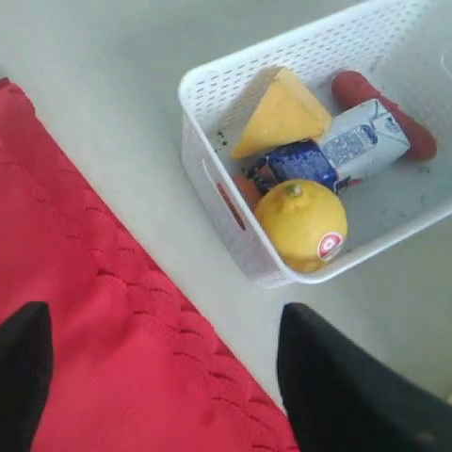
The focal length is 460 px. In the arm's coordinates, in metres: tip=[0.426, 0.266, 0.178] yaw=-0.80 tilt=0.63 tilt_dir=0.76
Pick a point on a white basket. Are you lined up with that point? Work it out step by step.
White basket: at (407, 44)
Going straight down, the gripper lands at: (157, 338)
Gap right in the image ~ 0.190 m
Gap up in the image ~ 0.221 m
Image right, in the arm's axes = (cos(yaw), sin(yaw)) = (cos(-0.80), sin(-0.80)) = (0.697, -0.717)
Image up, in the arm's axes = (-sin(yaw), cos(yaw)) = (0.717, 0.697)
Move = gap right * image right + gap up * image up = 0.190 * (0.697, -0.717) + 0.221 * (0.717, 0.697) = (0.291, 0.018) m
New position = tip + move = (0.426, 0.266) + (0.291, 0.018) = (0.717, 0.284) m
Length of the move = sqrt(0.291**2 + 0.018**2) = 0.292 m
Lined up (within 0.02 m)? 0.292 >= 0.02, so no
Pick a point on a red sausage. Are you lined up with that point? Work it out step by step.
Red sausage: at (352, 89)
Going straight down, the gripper lands at: (157, 338)
Gap right in the image ~ 0.149 m
Gap up in the image ~ 0.187 m
Image right, in the arm's axes = (cos(yaw), sin(yaw)) = (cos(-0.80), sin(-0.80)) = (0.697, -0.717)
Image up, in the arm's axes = (-sin(yaw), cos(yaw)) = (0.717, 0.697)
Move = gap right * image right + gap up * image up = 0.149 * (0.697, -0.717) + 0.187 * (0.717, 0.697) = (0.238, 0.024) m
New position = tip + move = (0.426, 0.266) + (0.238, 0.024) = (0.664, 0.290) m
Length of the move = sqrt(0.238**2 + 0.024**2) = 0.239 m
Lined up (within 0.02 m)? 0.239 >= 0.02, so no
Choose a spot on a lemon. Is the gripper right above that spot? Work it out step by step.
Lemon: at (300, 214)
Going straight down, the gripper lands at: (157, 338)
Gap right in the image ~ 0.075 m
Gap up in the image ~ 0.065 m
Image right, in the arm's axes = (cos(yaw), sin(yaw)) = (cos(-0.80), sin(-0.80)) = (0.697, -0.717)
Image up, in the arm's axes = (-sin(yaw), cos(yaw)) = (0.717, 0.697)
Move = gap right * image right + gap up * image up = 0.075 * (0.697, -0.717) + 0.065 * (0.717, 0.697) = (0.099, -0.008) m
New position = tip + move = (0.426, 0.266) + (0.099, -0.008) = (0.525, 0.258) m
Length of the move = sqrt(0.099**2 + (-0.008)**2) = 0.099 m
Lined up (within 0.02 m)? 0.099 >= 0.02, so no
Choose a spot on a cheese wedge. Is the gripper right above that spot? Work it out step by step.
Cheese wedge: at (288, 117)
Going straight down, the gripper lands at: (157, 338)
Gap right in the image ~ 0.086 m
Gap up in the image ~ 0.144 m
Image right, in the arm's axes = (cos(yaw), sin(yaw)) = (cos(-0.80), sin(-0.80)) = (0.697, -0.717)
Image up, in the arm's axes = (-sin(yaw), cos(yaw)) = (0.717, 0.697)
Move = gap right * image right + gap up * image up = 0.086 * (0.697, -0.717) + 0.144 * (0.717, 0.697) = (0.163, 0.039) m
New position = tip + move = (0.426, 0.266) + (0.163, 0.039) = (0.589, 0.305) m
Length of the move = sqrt(0.163**2 + 0.039**2) = 0.168 m
Lined up (within 0.02 m)? 0.168 >= 0.02, so no
